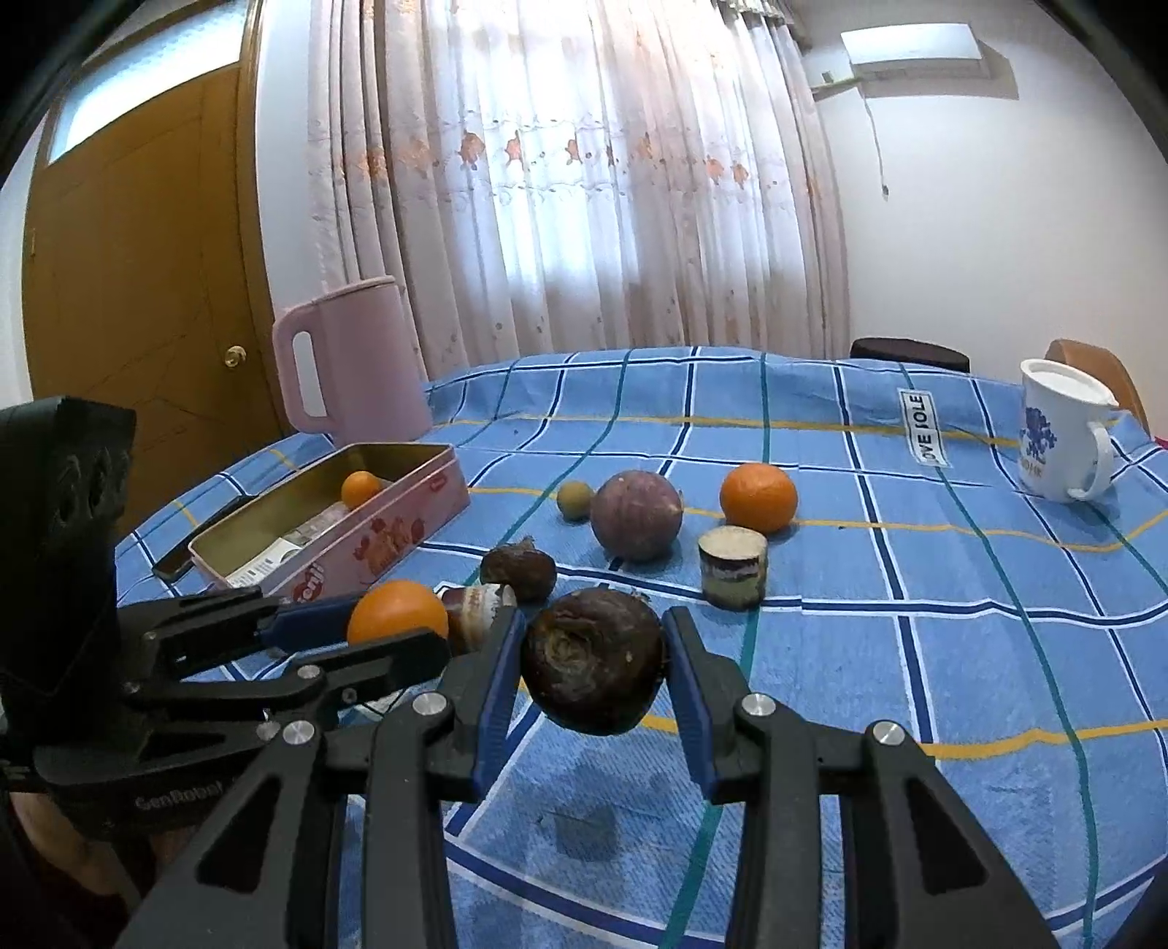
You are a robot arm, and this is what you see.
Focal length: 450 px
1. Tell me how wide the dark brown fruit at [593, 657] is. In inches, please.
1.4 in
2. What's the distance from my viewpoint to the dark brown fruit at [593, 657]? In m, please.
0.102 m
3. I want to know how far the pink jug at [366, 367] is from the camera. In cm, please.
47.3 cm
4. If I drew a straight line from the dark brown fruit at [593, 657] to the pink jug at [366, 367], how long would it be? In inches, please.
19.6 in
